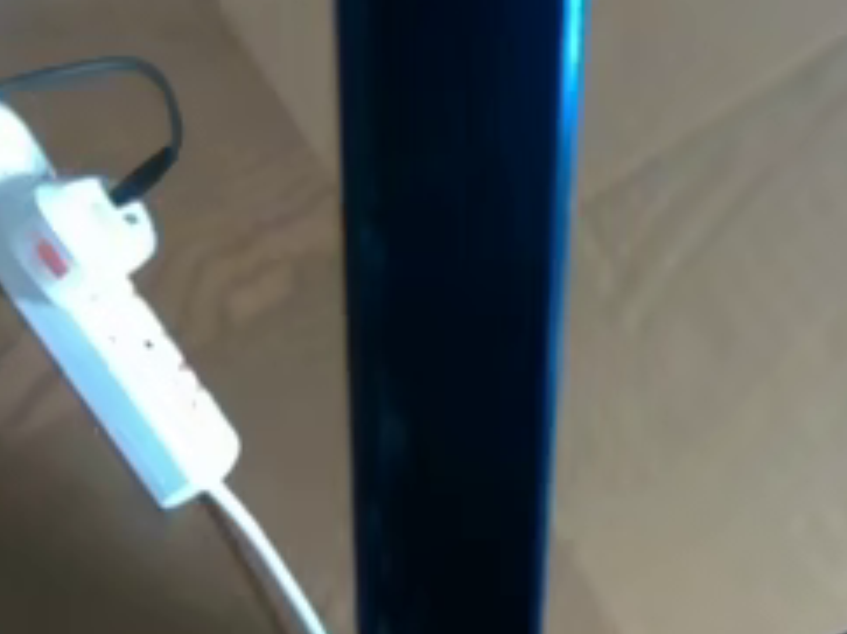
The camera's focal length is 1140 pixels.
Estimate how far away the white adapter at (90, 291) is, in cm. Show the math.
True size ≈ 6.5 cm
Opposite edges: (37, 331), (153, 246)
Size in pixels = √((153 - 37)² + (331 - 246)²) = 144 px
Distance from the camera = focal length · true size / size in pixels = 1140 · 6.5 / 144 = 51.5 cm
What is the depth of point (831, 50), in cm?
79.0
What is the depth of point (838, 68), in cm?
79.3
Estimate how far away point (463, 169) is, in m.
0.06
